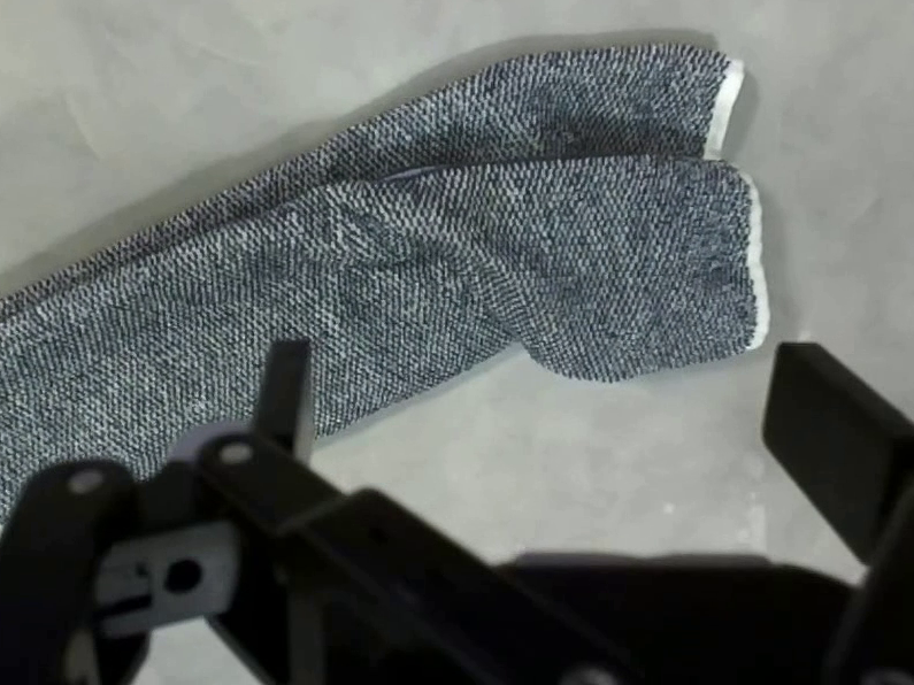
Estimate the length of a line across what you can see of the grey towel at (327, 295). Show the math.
Physical size ≈ 13.8 cm
Opposite edges: (294, 151), (358, 423)
Apparent size = sqrt((358 - 294)^2 + (423 - 151)^2) = 279 px
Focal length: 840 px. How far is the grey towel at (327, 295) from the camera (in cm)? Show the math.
Distance = focal length * physical size / apparent size = 840 * 13.8 / 279 = 41.5 cm
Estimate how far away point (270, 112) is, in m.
0.378
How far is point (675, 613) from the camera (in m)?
0.089
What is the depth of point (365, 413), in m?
0.420
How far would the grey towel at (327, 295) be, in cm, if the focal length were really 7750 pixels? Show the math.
Distance = focal length * physical size / apparent size = 7750 * 13.8 / 279 = 383.3 cm
